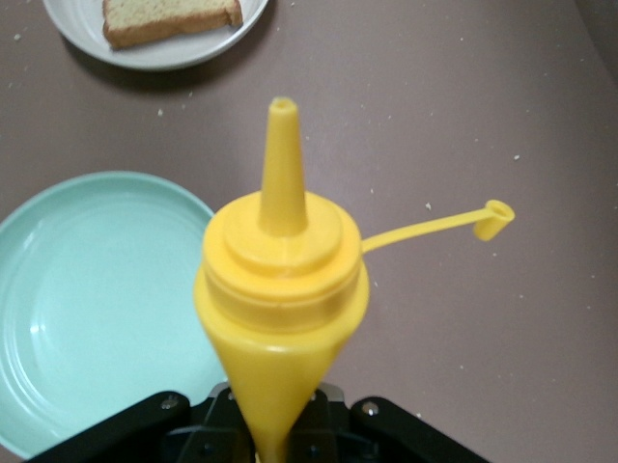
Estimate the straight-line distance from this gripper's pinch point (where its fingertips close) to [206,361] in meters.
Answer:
0.12

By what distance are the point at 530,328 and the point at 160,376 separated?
10.80 inches

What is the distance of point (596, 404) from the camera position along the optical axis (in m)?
0.27

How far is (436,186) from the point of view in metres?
0.30

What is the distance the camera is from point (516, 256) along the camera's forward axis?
29.1 centimetres

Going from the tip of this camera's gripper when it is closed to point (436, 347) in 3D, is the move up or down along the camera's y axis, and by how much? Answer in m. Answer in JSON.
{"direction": "down", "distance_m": 0.025}

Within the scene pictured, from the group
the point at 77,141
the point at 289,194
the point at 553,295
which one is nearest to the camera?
the point at 289,194

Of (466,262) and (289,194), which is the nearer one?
(289,194)

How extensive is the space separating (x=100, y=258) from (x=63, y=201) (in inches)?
1.99

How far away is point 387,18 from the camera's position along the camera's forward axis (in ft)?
1.10

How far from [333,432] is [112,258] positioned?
0.806 feet

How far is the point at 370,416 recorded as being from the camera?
106mm

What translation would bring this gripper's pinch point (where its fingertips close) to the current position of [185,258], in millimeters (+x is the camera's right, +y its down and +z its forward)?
(-84, -41, 117)

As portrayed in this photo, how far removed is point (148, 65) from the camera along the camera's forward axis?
0.983ft

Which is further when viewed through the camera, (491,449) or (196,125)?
(196,125)

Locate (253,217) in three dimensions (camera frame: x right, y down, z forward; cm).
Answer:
(-1.5, -0.4, 9.7)

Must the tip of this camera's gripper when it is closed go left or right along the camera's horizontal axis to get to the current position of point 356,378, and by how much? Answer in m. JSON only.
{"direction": "right", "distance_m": 0.044}

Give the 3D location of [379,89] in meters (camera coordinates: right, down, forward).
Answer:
(0.059, -0.124, 0.321)

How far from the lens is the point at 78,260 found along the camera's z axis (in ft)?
0.92

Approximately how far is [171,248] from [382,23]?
0.27 m

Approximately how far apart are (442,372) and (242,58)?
1.000ft

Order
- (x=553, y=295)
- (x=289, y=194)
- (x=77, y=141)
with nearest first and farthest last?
(x=289, y=194) → (x=553, y=295) → (x=77, y=141)

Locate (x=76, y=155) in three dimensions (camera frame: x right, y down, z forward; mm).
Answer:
(-194, -64, 305)

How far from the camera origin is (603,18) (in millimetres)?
339

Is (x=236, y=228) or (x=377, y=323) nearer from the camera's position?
(x=236, y=228)

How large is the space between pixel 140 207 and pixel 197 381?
136mm

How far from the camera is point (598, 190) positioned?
11.95 inches
